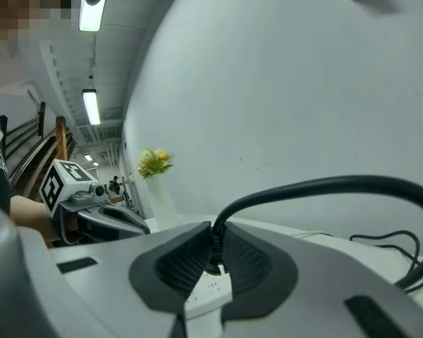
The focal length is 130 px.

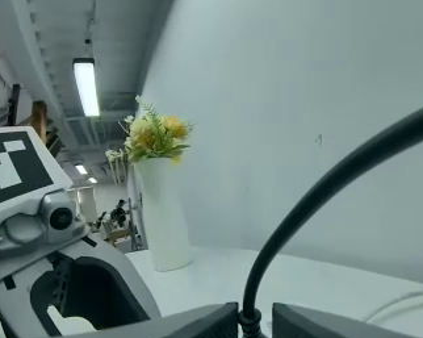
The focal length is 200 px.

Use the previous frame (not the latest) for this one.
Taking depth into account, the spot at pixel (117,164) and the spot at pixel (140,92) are 398.5 cm apart.
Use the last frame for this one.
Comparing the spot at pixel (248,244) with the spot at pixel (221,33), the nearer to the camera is the spot at pixel (248,244).
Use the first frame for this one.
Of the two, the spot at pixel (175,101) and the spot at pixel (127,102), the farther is the spot at pixel (127,102).
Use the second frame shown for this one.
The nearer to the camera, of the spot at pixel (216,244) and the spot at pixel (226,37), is the spot at pixel (226,37).
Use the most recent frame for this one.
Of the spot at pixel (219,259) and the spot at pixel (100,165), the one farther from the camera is the spot at pixel (100,165).
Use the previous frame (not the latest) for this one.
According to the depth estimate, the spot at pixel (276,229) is 35.0 cm from the camera.
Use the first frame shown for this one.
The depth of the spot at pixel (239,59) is 34.9 cm.
